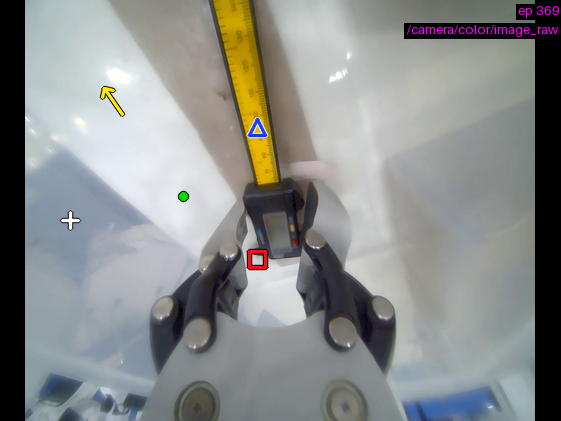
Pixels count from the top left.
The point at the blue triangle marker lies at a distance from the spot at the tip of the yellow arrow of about 0.08 metres.
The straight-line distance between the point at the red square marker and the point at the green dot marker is 0.09 metres.
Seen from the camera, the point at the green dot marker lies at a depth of 0.13 metres.
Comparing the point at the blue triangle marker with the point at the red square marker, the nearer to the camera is the point at the blue triangle marker.
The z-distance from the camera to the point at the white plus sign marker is 0.11 metres.
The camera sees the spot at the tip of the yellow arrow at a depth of 0.09 metres.
